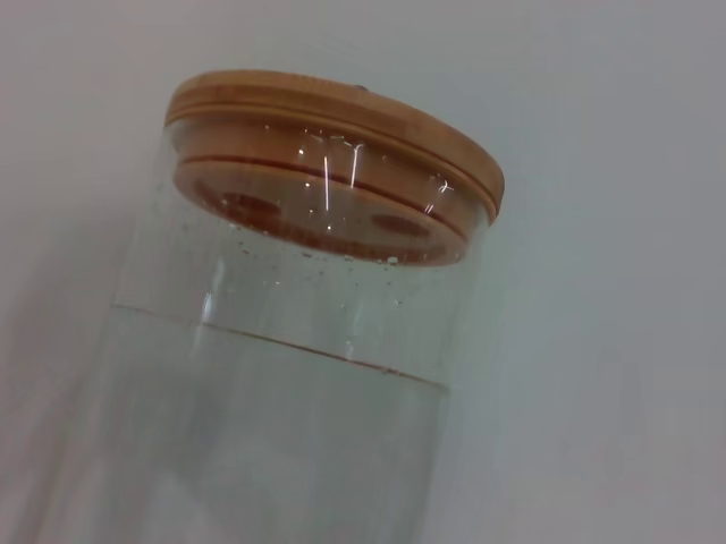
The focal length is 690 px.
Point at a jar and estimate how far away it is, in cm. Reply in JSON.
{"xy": [263, 401], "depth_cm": 35.6}
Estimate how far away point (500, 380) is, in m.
0.405
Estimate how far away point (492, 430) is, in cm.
40.2
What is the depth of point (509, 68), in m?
0.418
